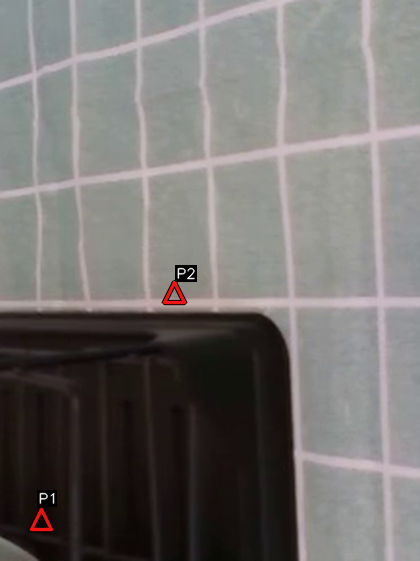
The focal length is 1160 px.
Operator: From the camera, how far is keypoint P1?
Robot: Around 454 millimeters.
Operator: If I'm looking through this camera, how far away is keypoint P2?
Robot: Approximately 405 millimeters.
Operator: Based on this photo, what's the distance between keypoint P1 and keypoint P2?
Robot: Somewhere around 114 millimeters.
